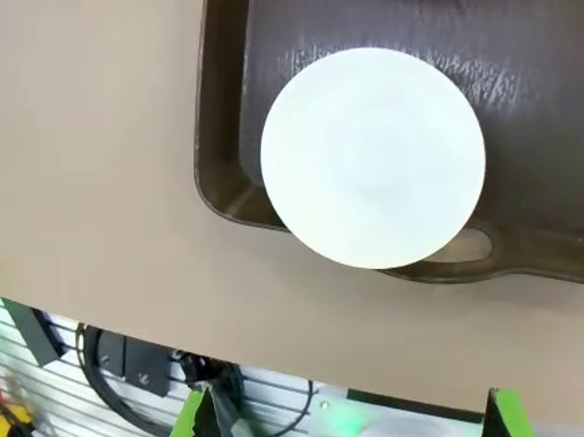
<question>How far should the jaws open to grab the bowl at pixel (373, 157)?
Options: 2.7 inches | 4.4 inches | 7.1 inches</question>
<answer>4.4 inches</answer>
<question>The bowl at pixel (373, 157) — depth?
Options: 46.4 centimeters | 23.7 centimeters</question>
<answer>23.7 centimeters</answer>
